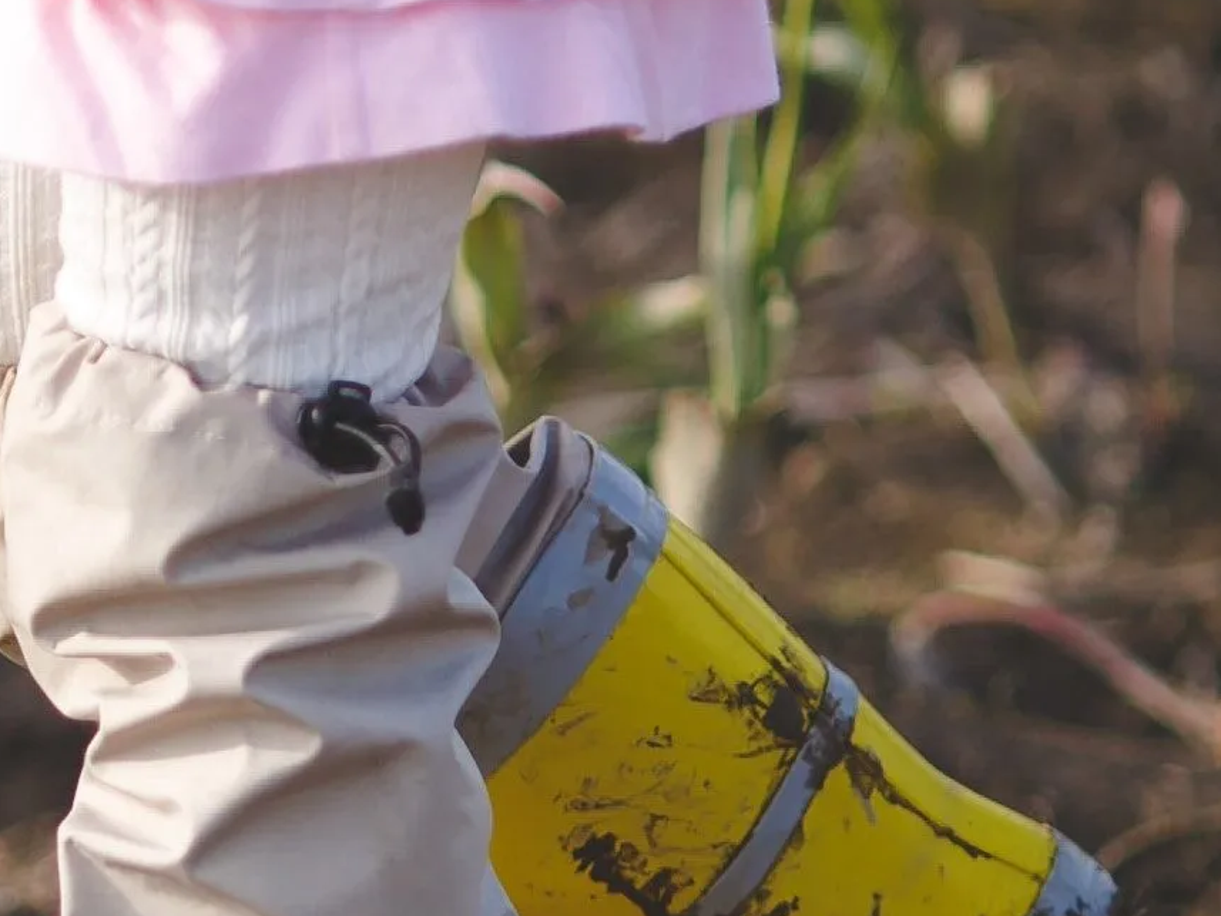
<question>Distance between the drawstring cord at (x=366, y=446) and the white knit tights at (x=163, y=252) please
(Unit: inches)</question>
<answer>About 2.2 inches</answer>
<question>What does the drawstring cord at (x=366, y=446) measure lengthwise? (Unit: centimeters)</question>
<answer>About 3.3 centimeters</answer>
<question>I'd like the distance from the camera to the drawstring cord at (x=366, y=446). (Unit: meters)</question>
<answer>About 0.914 meters</answer>
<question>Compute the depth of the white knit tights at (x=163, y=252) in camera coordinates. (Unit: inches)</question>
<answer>About 35.8 inches</answer>
